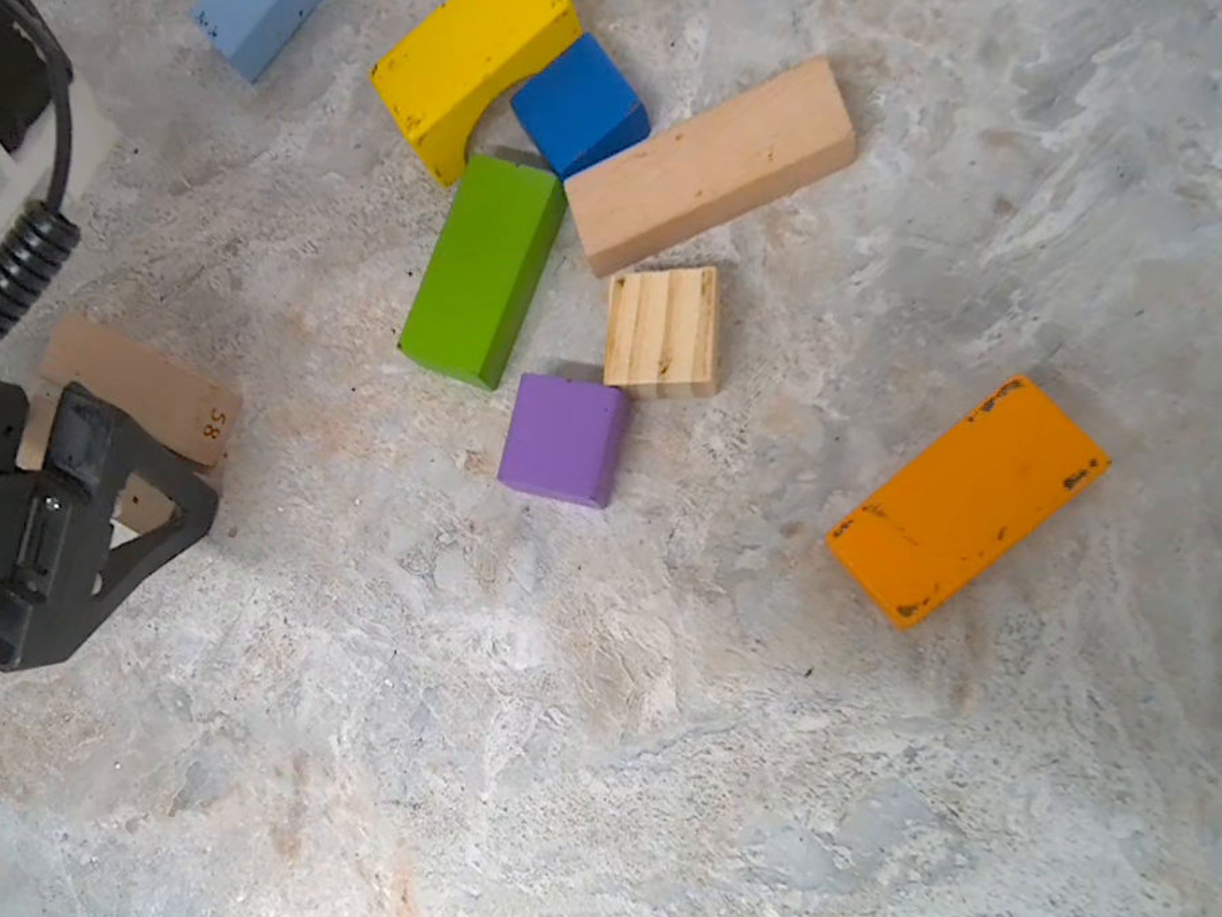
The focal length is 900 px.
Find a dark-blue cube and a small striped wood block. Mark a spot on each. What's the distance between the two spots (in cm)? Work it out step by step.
Dark-blue cube: pixel (582, 101), depth ≈ 26.2 cm
Small striped wood block: pixel (662, 330), depth ≈ 24.6 cm
Offset in the image plane ≈ 6.9 cm
Depth offset = 26.2 - 24.6 = 1.6 cm
Distance = √(offset in the image plane² + depth offset²) = √(6.9² + 1.6²) = 7.1 cm
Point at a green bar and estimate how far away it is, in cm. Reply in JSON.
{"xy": [485, 269], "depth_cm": 26.6}
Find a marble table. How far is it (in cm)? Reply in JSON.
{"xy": [649, 865], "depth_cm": 24.3}
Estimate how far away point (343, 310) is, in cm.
29.9
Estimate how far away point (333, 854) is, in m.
0.27
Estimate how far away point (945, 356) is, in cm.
23.4
